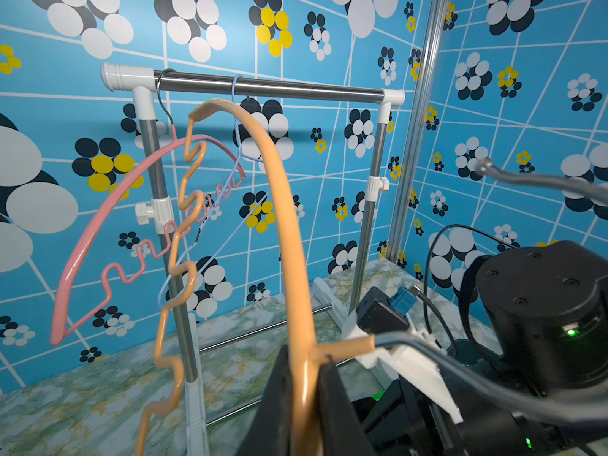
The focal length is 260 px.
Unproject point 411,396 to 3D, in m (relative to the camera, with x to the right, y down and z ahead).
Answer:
(0.085, 0.124, 0.211)

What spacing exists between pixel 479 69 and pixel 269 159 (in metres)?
0.857

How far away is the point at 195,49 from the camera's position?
1.597ft

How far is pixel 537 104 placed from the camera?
614 mm

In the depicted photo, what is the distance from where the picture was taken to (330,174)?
78.3 centimetres

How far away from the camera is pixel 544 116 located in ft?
1.994

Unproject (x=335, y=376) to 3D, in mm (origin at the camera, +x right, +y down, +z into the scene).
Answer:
(9, 41, 79)

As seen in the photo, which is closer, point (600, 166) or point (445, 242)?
point (600, 166)

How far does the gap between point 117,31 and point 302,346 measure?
0.582 m

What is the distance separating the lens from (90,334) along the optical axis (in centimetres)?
58.0

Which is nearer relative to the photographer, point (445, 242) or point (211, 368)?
point (211, 368)

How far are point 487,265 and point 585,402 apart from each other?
0.083 meters

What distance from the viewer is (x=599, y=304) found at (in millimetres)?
137

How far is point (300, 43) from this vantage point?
58.8 cm

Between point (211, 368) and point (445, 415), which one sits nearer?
point (445, 415)

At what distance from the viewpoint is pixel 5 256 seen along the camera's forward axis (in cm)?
45.0

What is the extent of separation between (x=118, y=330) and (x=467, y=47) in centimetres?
115.4

